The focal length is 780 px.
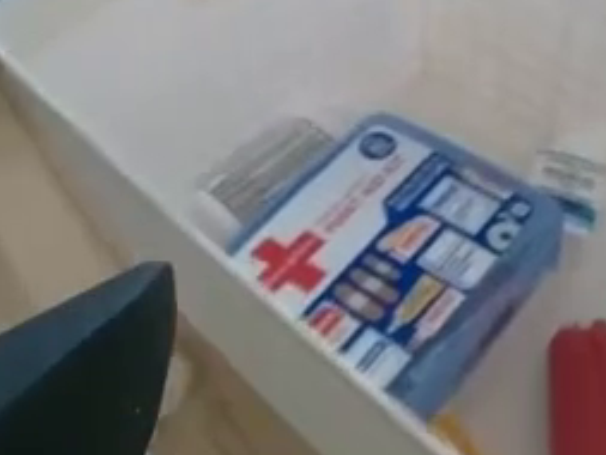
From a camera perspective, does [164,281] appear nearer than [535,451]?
Yes

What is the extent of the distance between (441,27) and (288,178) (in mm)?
169

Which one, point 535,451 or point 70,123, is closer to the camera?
point 70,123

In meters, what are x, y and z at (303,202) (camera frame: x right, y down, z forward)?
(0.001, -0.014, 0.421)

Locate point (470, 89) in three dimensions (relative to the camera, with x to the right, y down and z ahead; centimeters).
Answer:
(12.2, -9.9, 55.0)

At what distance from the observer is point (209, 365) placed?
1.515ft

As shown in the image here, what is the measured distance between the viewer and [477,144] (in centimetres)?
52.2

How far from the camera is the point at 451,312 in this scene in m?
0.372

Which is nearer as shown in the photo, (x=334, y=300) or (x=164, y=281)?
(x=164, y=281)

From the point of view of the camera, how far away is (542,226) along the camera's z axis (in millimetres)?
394

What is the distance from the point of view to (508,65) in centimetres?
51.0

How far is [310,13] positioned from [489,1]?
0.119 meters

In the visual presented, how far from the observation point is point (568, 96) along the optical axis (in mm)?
484

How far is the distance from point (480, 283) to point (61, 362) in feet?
1.051

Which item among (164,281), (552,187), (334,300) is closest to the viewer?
(164,281)

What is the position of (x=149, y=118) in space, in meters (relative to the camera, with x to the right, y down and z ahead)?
(-0.083, -0.060, 0.437)

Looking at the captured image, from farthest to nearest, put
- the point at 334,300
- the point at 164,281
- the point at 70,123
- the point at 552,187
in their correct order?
the point at 552,187
the point at 334,300
the point at 70,123
the point at 164,281

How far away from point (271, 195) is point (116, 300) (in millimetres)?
369

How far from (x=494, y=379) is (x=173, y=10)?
263 millimetres

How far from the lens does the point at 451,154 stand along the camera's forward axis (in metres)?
0.427

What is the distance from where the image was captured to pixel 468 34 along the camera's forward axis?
0.524 metres

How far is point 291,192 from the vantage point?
16.79 inches

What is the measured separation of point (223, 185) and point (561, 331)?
213 millimetres
